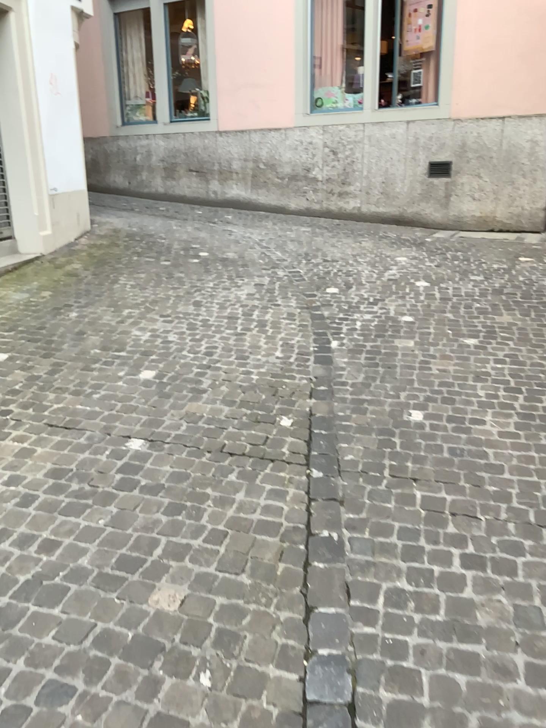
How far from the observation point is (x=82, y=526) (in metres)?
2.25

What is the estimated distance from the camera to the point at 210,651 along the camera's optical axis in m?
1.75

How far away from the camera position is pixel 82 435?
2.88 metres

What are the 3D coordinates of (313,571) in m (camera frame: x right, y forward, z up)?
(0.14, 2.06, -0.73)

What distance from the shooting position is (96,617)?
1847 mm

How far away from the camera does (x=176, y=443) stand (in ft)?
9.27

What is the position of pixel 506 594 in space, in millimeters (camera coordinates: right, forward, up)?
(738, 1918, -751)

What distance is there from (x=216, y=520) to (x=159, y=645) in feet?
1.95

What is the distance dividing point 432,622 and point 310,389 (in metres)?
1.68

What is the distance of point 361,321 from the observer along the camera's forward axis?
14.3 feet

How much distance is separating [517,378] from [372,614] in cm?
201

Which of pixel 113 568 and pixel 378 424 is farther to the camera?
pixel 378 424

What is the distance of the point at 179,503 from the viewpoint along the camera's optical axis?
2.40 m

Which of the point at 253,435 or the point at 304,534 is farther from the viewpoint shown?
the point at 253,435

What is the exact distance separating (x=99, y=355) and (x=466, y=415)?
7.23 feet

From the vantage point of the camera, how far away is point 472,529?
222 centimetres

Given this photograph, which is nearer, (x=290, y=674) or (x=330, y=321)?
(x=290, y=674)

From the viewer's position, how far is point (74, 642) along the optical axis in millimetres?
1758

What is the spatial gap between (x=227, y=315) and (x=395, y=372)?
1.45 meters

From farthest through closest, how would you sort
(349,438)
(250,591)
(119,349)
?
1. (119,349)
2. (349,438)
3. (250,591)

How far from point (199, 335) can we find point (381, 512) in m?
2.13

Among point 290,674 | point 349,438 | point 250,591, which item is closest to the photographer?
point 290,674

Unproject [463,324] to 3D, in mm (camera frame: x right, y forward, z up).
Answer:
(1336, 4242, 222)
